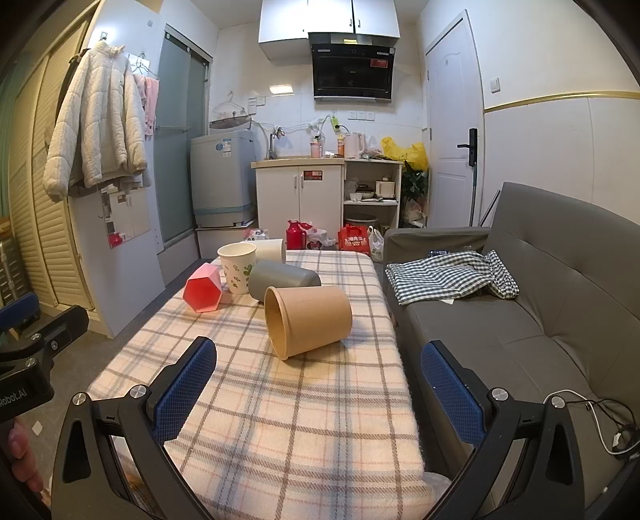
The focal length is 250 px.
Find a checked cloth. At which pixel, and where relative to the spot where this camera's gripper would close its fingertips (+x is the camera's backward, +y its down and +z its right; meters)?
[448,274], offset (-0.731, -0.012, 0.491)

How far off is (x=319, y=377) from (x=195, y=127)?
7.710ft

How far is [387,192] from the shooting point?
2.01 metres

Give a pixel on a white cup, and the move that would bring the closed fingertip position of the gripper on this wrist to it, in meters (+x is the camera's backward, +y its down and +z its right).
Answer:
[272,250], offset (-0.360, -0.072, -0.098)

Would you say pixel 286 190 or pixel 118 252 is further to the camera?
pixel 286 190

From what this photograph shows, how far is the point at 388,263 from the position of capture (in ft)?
3.67

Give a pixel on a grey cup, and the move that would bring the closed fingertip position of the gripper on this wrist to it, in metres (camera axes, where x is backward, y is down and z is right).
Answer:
[280,280], offset (-0.236, -0.018, -0.060)

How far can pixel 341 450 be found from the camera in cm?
17.4

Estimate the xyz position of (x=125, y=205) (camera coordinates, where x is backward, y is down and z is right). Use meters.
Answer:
(-1.059, -0.359, -1.118)

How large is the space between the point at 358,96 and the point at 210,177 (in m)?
1.48

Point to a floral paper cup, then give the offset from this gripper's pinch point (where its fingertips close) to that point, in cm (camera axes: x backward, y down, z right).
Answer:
(237,267), offset (-28.2, -3.8, -14.5)

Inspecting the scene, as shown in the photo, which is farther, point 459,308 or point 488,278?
point 488,278

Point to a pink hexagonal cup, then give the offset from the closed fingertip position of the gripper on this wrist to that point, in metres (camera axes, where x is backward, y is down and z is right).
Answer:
(203, 289), offset (-0.238, -0.003, -0.190)

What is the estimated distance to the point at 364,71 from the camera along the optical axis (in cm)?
165.3

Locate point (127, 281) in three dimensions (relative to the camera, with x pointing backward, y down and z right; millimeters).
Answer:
(-1107, 76, -1113)

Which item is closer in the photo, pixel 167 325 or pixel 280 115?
pixel 167 325

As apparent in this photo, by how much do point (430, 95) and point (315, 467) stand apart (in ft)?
8.15

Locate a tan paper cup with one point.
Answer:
(308,320)

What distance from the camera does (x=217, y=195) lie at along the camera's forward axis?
1.83 m

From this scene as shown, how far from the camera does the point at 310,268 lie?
547 mm

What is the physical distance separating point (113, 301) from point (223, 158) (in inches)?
51.75

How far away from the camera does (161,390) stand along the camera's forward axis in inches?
2.48

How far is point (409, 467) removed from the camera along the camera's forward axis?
149 millimetres
